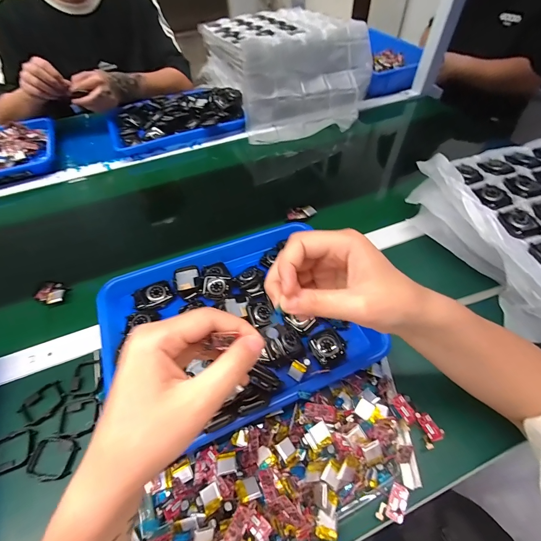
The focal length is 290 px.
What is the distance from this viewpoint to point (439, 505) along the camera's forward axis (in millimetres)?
359

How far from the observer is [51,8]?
0.739 metres

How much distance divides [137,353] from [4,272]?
166.5 centimetres

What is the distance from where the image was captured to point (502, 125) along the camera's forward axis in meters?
0.853

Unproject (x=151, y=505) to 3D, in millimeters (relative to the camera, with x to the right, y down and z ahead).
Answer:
(-116, 229, 283)

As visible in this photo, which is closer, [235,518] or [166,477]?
[235,518]

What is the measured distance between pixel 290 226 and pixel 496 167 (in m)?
0.312

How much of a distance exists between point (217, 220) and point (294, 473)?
1007 mm

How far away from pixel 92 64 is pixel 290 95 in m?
0.604

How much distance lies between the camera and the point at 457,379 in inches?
11.22

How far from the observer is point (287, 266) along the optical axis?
0.665 feet

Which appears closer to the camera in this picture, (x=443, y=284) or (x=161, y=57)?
(x=443, y=284)

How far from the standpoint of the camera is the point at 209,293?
403 millimetres

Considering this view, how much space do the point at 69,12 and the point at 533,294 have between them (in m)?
1.152

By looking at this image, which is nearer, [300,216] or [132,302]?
[132,302]

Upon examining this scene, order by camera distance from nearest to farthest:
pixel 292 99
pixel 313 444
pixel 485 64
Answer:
1. pixel 313 444
2. pixel 292 99
3. pixel 485 64

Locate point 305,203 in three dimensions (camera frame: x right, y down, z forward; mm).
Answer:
(274, -525, 2273)

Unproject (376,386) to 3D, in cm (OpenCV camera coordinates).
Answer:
(12.3, 13.4, 33.7)

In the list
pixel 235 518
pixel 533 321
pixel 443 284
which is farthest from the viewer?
pixel 443 284

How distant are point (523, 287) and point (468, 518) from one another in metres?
0.287

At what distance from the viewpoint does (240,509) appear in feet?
0.844

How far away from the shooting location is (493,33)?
852mm

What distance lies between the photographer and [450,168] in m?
0.435
